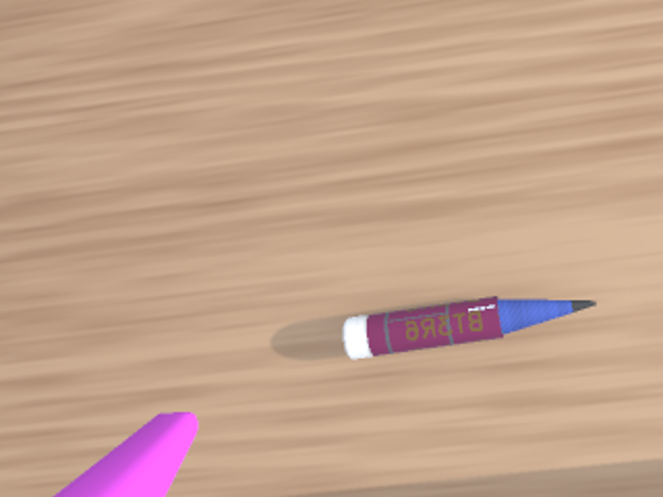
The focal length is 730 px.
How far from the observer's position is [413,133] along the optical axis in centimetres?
25.9

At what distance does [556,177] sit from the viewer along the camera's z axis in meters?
0.244

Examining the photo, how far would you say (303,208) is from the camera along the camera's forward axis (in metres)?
0.271

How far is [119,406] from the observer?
0.291 metres

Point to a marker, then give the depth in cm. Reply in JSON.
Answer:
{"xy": [448, 324], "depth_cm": 24.2}

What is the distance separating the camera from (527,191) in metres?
0.247
